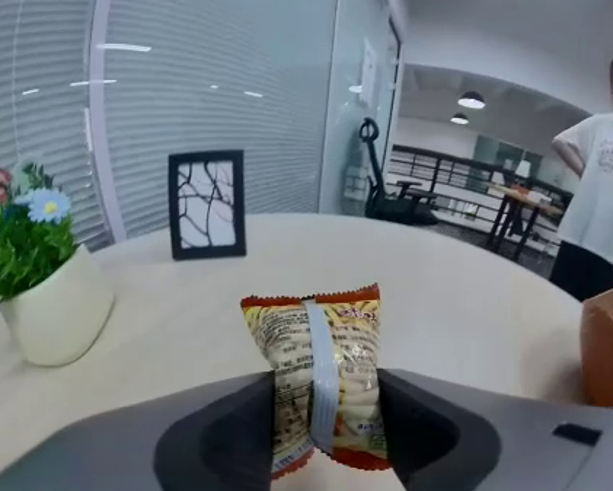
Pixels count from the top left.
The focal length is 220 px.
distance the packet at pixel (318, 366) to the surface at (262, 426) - 0.03 meters.
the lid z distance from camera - Not in view.
